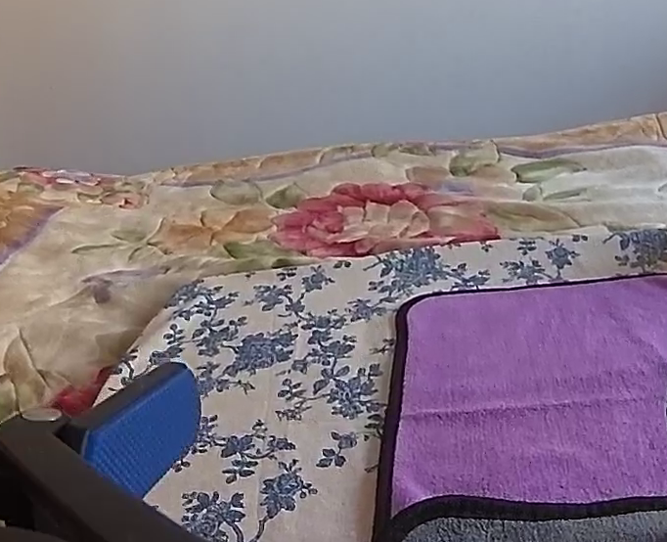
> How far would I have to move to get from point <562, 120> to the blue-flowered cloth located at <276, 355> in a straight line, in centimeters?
144.7 centimeters
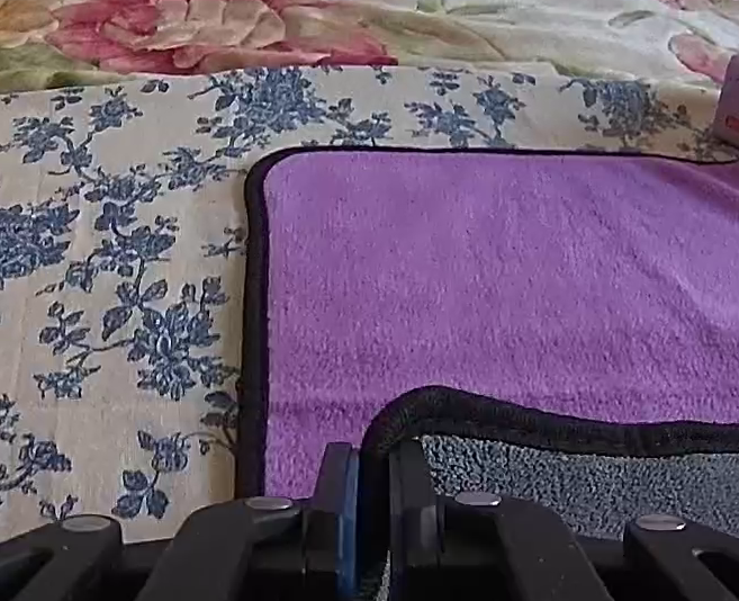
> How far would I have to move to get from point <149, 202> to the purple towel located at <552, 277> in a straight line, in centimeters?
17.8 centimeters
